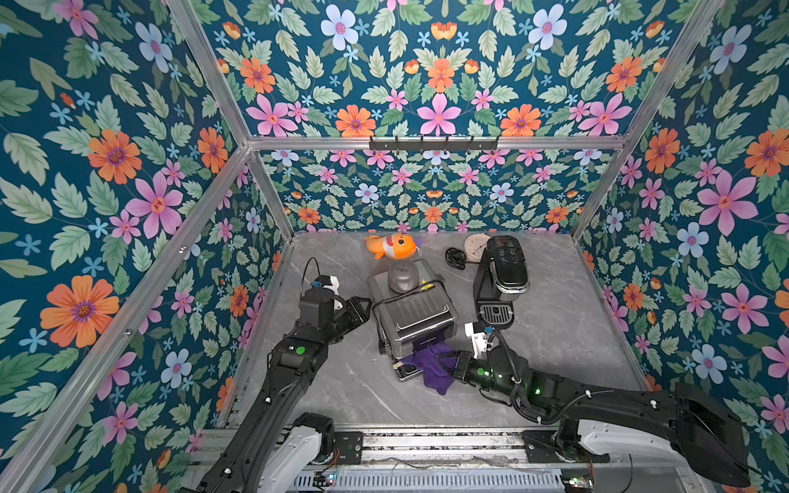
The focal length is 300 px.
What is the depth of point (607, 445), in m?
0.59
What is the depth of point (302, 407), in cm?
81.8
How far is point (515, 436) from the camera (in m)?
0.77
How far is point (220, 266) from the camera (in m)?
0.87
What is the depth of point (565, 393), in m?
0.57
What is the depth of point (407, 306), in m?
0.70
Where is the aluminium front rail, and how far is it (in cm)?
(409, 444), 76.4 cm
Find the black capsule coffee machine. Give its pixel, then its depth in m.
(501, 272), 0.820 m
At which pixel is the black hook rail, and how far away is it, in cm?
(396, 146), 93.5 cm
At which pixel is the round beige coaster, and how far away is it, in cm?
(475, 245), 115.4 cm
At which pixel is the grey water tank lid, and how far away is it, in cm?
(403, 274), 70.5 cm
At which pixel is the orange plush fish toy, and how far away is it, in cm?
(398, 246), 106.7 cm
